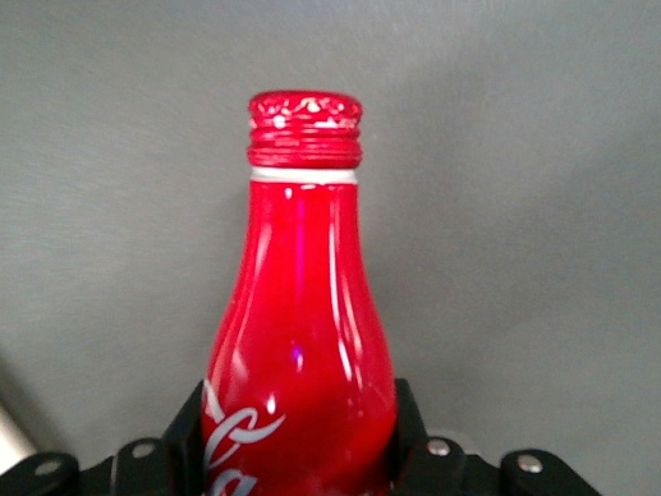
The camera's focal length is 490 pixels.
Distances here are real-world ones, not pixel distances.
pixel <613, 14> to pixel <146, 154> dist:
0.195 m
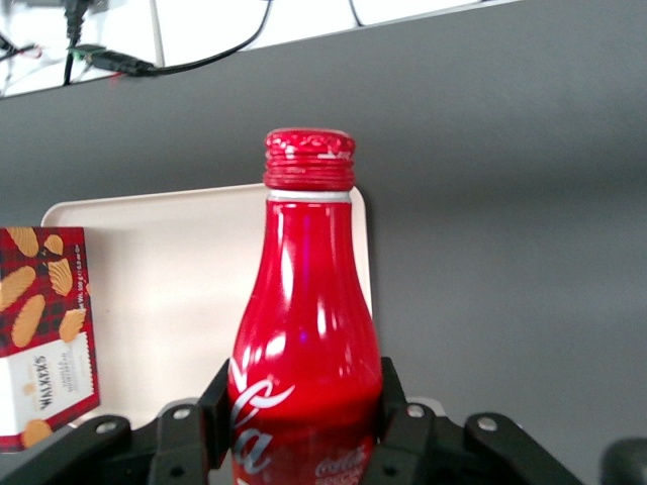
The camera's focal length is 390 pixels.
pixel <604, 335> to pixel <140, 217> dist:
0.501 m
